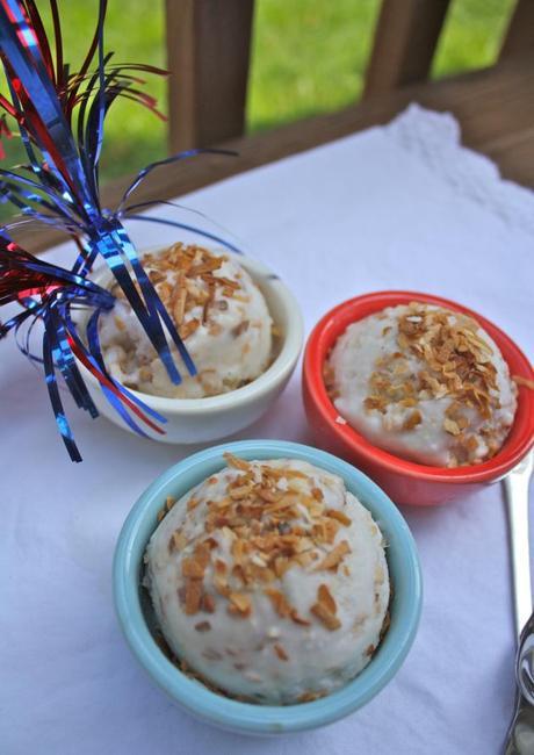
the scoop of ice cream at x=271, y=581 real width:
69mm
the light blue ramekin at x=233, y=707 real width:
91mm
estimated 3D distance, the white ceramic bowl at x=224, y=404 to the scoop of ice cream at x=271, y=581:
75mm
